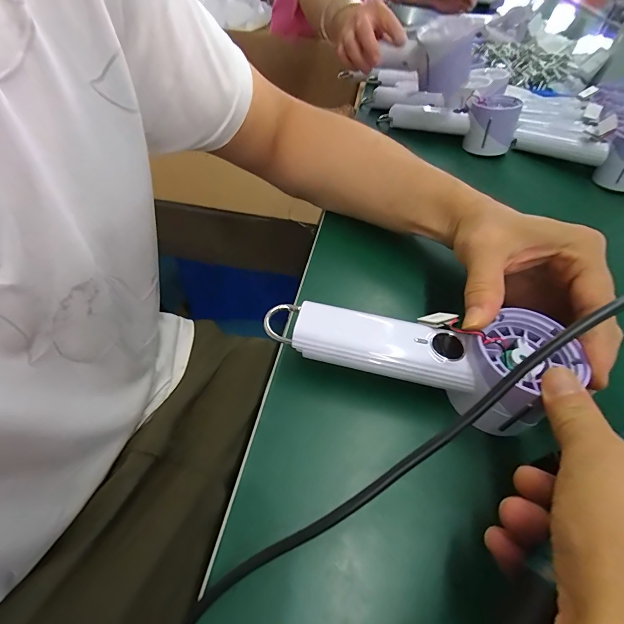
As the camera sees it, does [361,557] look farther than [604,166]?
No

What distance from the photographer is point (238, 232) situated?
0.70 m

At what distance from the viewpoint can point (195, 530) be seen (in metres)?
0.32

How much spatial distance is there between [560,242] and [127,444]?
1.259 ft

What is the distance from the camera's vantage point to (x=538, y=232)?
0.748 feet

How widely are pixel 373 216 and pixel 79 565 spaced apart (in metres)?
0.41

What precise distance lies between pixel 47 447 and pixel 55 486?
1.45 inches

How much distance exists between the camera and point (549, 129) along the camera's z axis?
19.52 inches

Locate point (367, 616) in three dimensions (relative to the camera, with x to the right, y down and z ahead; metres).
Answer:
(0.029, 0.159, 0.179)

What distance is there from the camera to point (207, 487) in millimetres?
332

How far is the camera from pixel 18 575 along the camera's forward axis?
0.24 metres

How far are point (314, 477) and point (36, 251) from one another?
10.37 inches

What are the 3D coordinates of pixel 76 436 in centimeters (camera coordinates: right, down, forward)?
(-17.3, 9.2, 25.1)

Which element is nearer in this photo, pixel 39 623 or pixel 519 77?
pixel 39 623

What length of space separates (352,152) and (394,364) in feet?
0.73

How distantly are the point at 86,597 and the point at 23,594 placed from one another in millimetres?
47

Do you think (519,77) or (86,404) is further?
(519,77)

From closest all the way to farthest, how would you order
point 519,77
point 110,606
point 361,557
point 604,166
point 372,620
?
point 372,620
point 361,557
point 110,606
point 604,166
point 519,77

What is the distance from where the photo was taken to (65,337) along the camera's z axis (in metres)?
0.26

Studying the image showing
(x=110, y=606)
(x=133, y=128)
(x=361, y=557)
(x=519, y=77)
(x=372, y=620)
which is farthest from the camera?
(x=519, y=77)

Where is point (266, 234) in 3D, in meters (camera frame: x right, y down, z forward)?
(-0.091, -0.154, 0.680)

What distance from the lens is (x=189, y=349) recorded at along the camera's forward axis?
1.405 ft

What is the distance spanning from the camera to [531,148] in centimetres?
50.0
